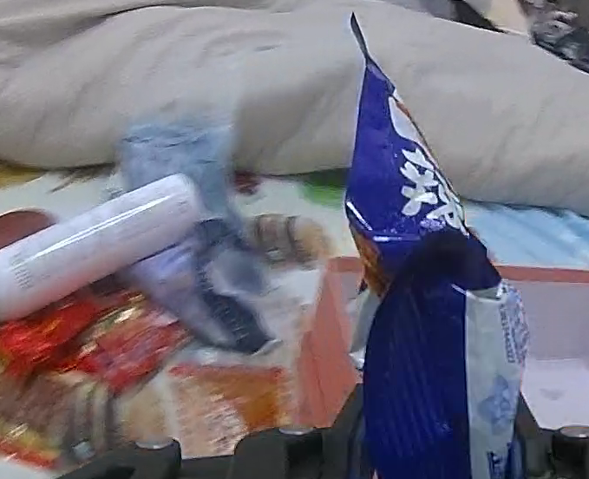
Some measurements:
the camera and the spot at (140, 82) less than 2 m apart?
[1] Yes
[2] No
1
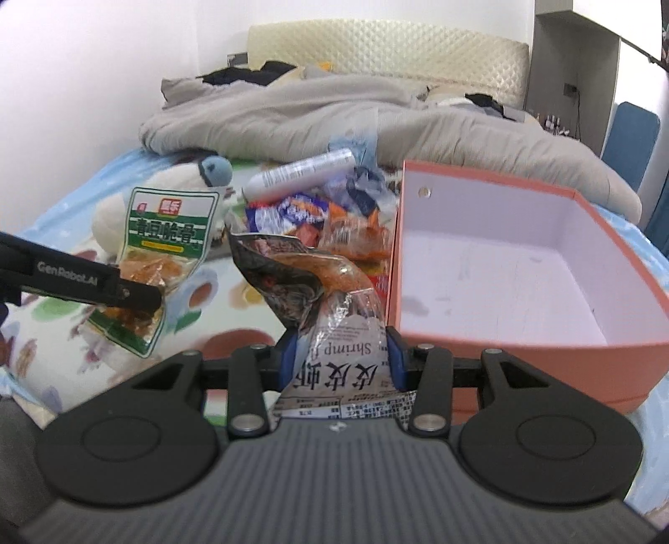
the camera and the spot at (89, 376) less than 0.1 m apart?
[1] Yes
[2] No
2
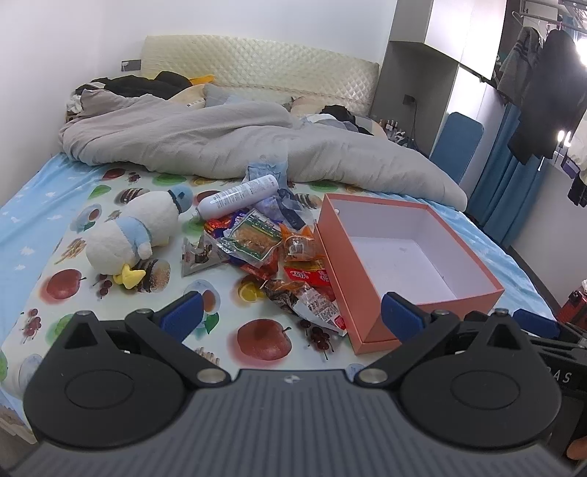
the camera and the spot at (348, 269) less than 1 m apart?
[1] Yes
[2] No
1
